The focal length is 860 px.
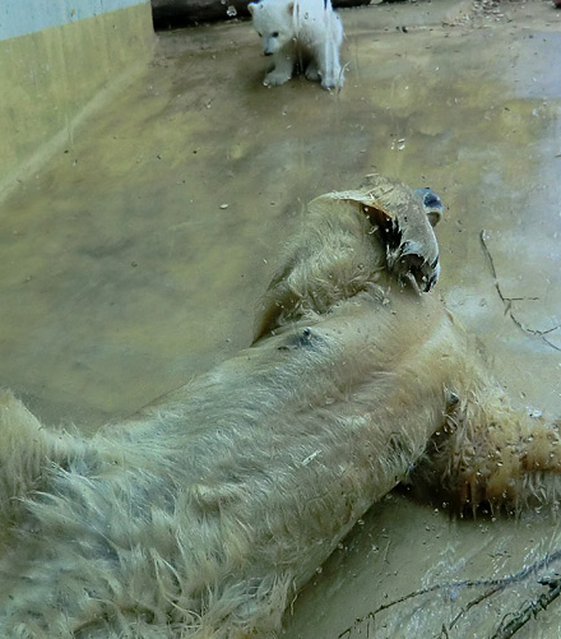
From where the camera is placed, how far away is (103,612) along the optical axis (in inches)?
64.9

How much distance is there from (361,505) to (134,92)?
3.65 metres

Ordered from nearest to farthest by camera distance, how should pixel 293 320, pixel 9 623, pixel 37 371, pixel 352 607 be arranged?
pixel 9 623, pixel 352 607, pixel 293 320, pixel 37 371

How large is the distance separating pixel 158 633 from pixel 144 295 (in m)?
1.87

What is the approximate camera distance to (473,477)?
2195 mm

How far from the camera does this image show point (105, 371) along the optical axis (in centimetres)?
294

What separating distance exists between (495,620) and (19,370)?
1800 millimetres

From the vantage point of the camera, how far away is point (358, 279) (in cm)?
244

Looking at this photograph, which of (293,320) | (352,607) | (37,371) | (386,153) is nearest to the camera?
(352,607)

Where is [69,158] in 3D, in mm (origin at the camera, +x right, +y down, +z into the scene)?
(-1052, -796, 4368)

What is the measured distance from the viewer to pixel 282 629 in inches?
73.0

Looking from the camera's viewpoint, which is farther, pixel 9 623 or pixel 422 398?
pixel 422 398

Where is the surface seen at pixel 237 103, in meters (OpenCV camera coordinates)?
(-0.24, -1.19, 4.90)

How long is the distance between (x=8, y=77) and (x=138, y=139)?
0.72 metres

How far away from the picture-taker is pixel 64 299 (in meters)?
3.35

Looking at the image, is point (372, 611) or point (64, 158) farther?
point (64, 158)

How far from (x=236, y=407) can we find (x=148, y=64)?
3.94 m

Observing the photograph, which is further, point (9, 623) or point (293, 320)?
point (293, 320)

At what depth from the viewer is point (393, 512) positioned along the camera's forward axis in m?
2.22

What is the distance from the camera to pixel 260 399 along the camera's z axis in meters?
2.03

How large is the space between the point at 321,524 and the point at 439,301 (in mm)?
854

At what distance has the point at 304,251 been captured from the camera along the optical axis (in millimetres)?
2536

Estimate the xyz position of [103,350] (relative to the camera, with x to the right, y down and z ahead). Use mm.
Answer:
(-625, 110, 3052)
